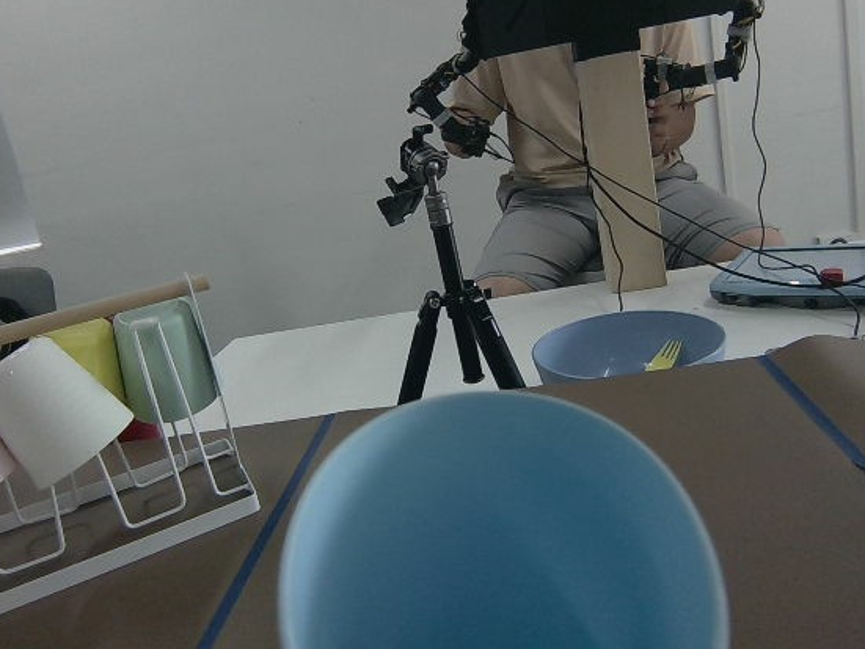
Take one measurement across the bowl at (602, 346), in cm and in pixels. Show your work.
Physical span ≈ 19.8 cm
Edge pixels: (532, 356), (722, 329)
Apparent span = √((722 − 532)² + (356 − 329)²) = 192 px
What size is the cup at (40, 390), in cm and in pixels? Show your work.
Physical span ≈ 8.3 cm
Edge pixels: (13, 354), (90, 457)
Apparent span = √((90 − 13)² + (457 − 354)²) = 129 px
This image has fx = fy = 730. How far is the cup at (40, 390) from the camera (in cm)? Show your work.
Depth = focal length × physical span / apparent span = 730 × 8.3 / 129 = 47.0 cm
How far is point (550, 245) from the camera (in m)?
1.516
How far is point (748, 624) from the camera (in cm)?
35.4
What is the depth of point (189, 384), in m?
0.564
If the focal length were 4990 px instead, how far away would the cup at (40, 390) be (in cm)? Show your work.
Depth = focal length × physical span / apparent span = 4990 × 8.3 / 129 = 321.1 cm
